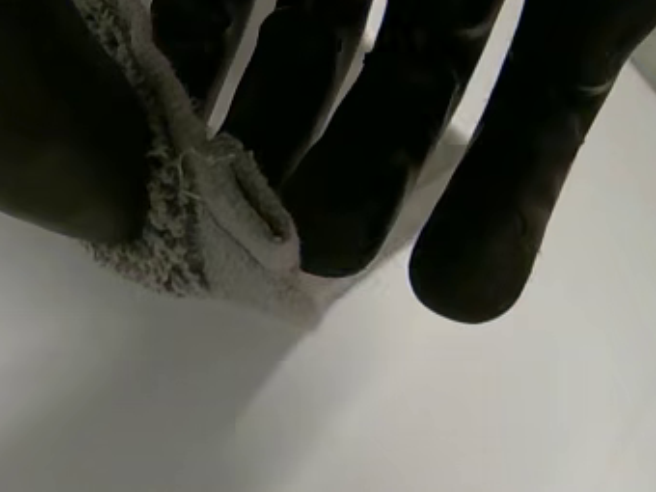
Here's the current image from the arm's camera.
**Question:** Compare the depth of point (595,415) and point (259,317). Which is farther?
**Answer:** point (595,415)

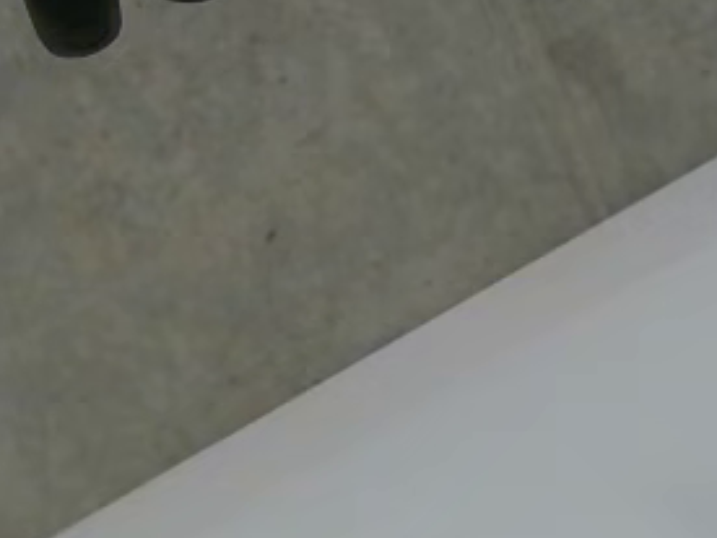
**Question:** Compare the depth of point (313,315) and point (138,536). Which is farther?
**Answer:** point (313,315)

